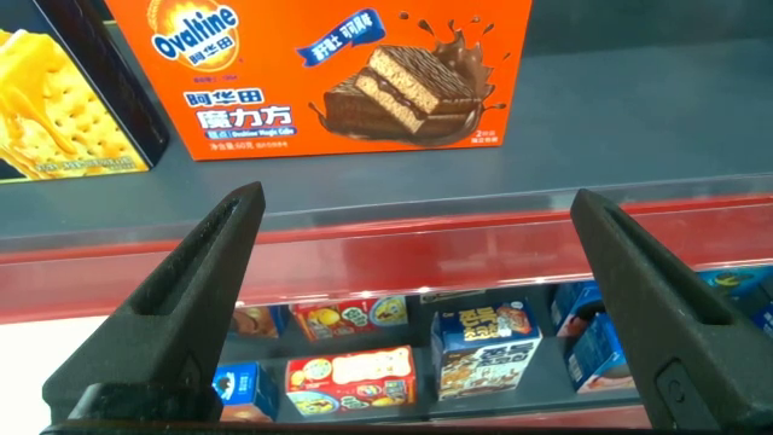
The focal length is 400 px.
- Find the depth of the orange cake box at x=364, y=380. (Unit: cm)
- Roughly 42.3 cm.
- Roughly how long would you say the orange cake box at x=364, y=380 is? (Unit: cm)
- Somewhere around 14.0 cm.
